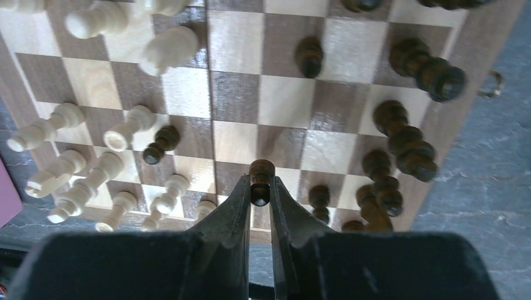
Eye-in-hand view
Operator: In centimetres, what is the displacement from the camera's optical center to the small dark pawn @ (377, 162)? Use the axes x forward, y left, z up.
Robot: (16.0, -6.7, -0.7)
